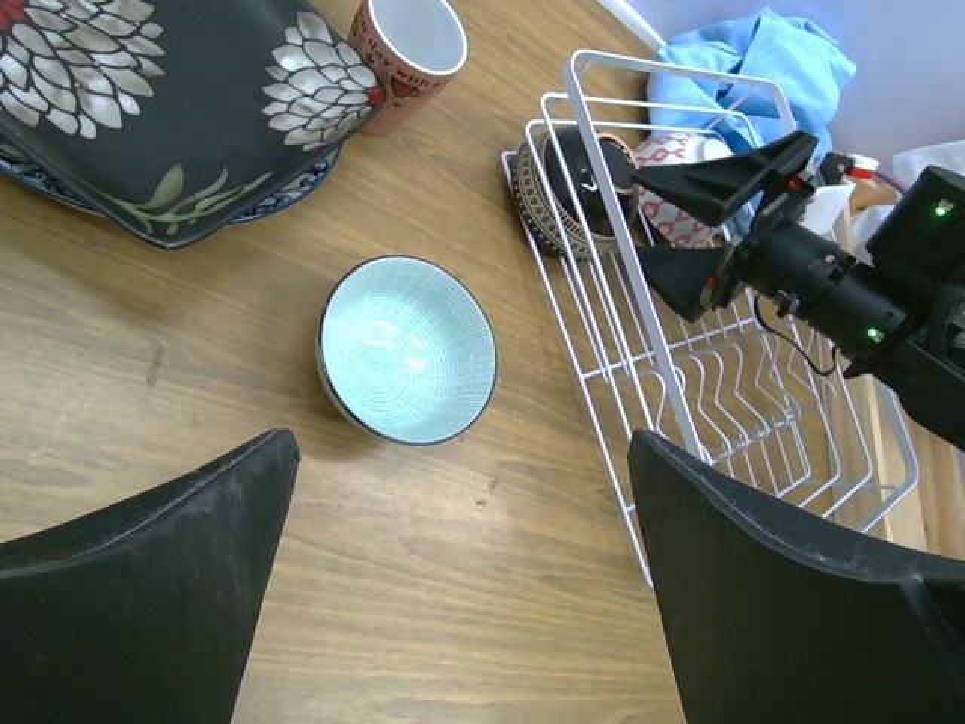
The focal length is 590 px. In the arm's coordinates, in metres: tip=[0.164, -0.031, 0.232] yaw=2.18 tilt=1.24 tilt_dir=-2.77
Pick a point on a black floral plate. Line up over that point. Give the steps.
Black floral plate: at (175, 112)
Where the gripper would land: (253, 501)
Gap right in the image ≈ -0.071 m
Gap up in the image ≈ 0.186 m
Image right, in the arm's axes = (cos(yaw), sin(yaw)) = (cos(2.18), sin(2.18)) = (-0.572, 0.820)
Image up, in the arm's axes = (-sin(yaw), cos(yaw)) = (-0.820, -0.572)
Move = gap right × image right + gap up × image up = -0.071 × (-0.572, 0.820) + 0.186 × (-0.820, -0.572) = (-0.112, -0.165) m
Goal = tip + move = (0.164, -0.031) + (-0.112, -0.165) = (0.052, -0.196) m
Distance to move = √((-0.112)² + (-0.165)²) = 0.199 m
Lined up before moving (within 0.02 m)? 0.199 ≥ 0.02, so no
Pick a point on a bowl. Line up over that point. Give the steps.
Bowl: at (403, 346)
Where the gripper would land: (253, 501)
Gap right in the image ≈ 0.080 m
Gap up in the image ≈ 0.101 m
Image right, in the arm's axes = (cos(yaw), sin(yaw)) = (cos(2.18), sin(2.18)) = (-0.572, 0.820)
Image up, in the arm's axes = (-sin(yaw), cos(yaw)) = (-0.820, -0.572)
Move = gap right × image right + gap up × image up = 0.080 × (-0.572, 0.820) + 0.101 × (-0.820, -0.572) = (-0.129, 0.008) m
Goal = tip + move = (0.164, -0.031) + (-0.129, 0.008) = (0.035, -0.023) m
Distance to move = √((-0.129)² + 0.008²) = 0.129 m
Lined up before moving (within 0.02 m)? 0.129 ≥ 0.02, so no
